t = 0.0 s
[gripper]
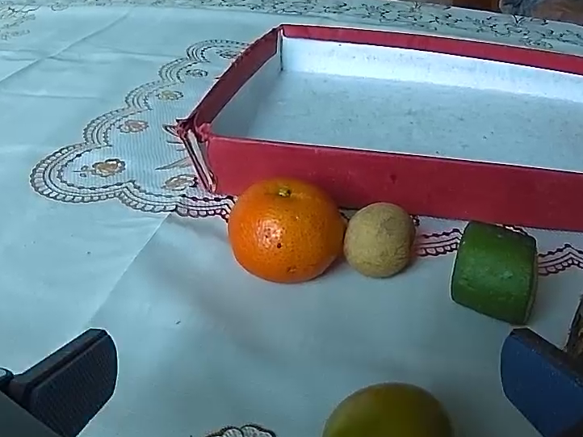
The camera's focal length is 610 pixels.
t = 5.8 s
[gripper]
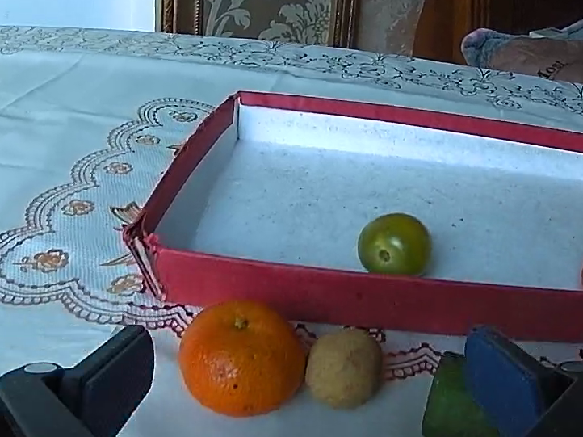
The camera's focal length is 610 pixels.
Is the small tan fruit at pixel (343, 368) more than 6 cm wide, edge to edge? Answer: no
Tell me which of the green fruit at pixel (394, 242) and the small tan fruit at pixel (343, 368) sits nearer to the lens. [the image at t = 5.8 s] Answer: the small tan fruit
